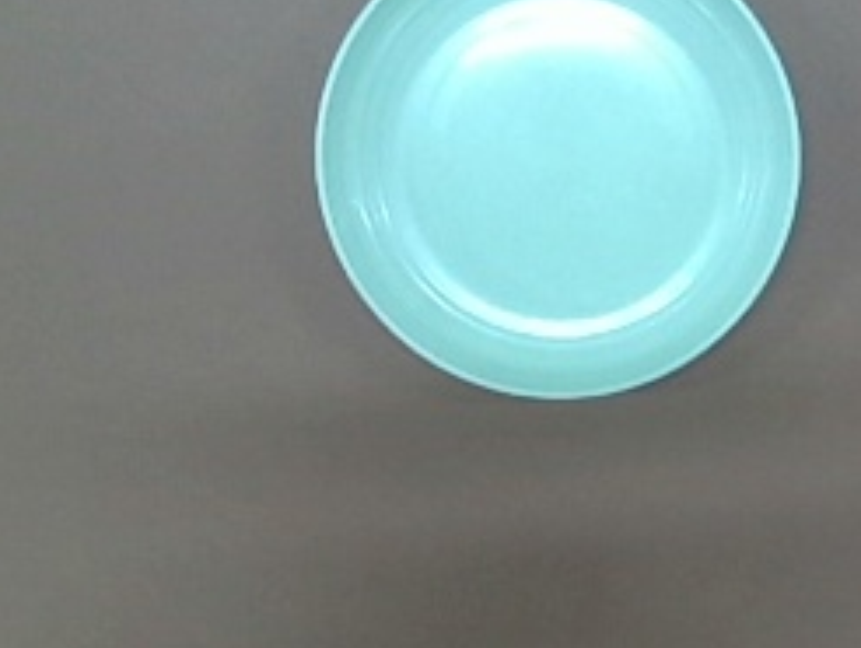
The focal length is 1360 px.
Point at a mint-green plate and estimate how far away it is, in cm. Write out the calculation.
Location: (554, 113)
Endpoints: (316, 157), (799, 157)
Apparent size = 799 - 316 = 483 px
Real size ≈ 19.7 cm
Depth = focal length · real size / apparent size = 1360 · 19.7 / 483 = 55.5 cm
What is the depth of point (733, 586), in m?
0.60
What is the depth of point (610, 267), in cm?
57.8
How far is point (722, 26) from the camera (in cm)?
55.3
